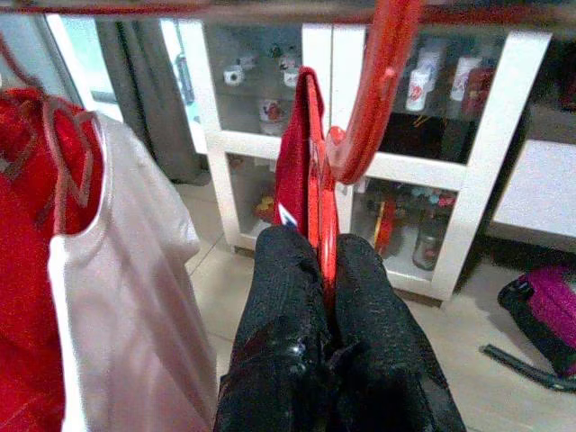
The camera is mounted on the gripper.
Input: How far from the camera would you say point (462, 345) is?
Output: Relative to the camera, point (462, 345) sits at a depth of 37.6 inches.
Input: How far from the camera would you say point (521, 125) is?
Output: Relative to the camera, point (521, 125) sits at a depth of 27.0 inches.
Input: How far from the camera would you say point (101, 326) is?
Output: Relative to the camera, point (101, 326) sits at a depth of 9.8 inches.
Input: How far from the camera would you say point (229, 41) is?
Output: Relative to the camera, point (229, 41) sits at a depth of 34.1 inches.
